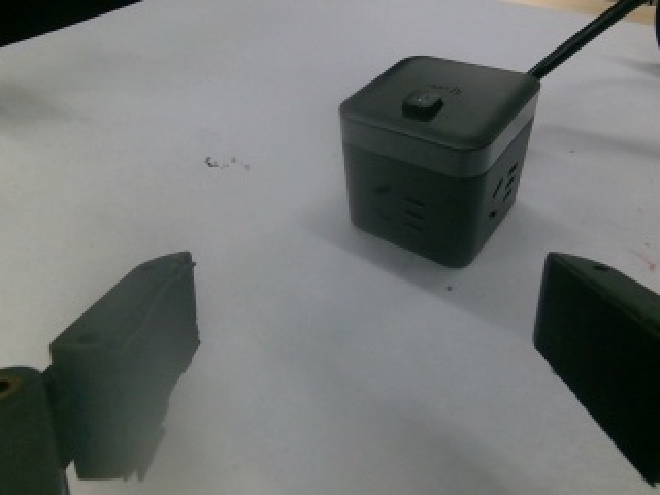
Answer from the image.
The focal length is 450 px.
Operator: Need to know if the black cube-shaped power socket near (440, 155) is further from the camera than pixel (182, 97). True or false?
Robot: false
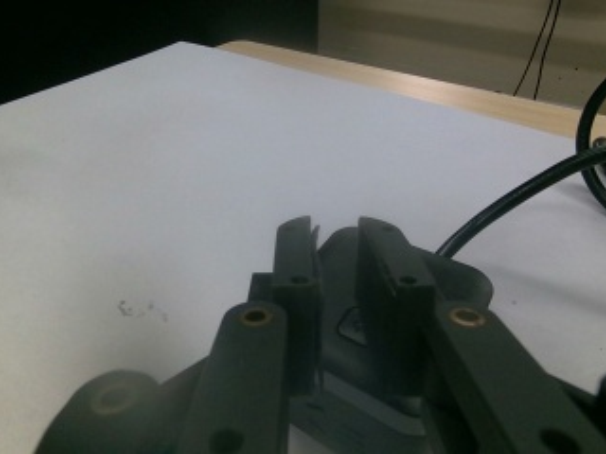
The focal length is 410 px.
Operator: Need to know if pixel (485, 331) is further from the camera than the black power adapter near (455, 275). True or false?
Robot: false
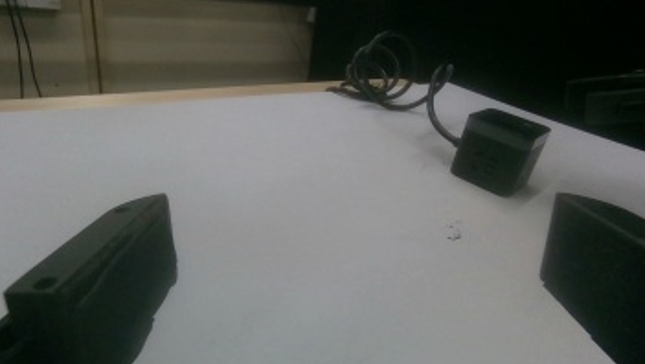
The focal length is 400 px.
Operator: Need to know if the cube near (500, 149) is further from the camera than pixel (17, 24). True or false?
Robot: false
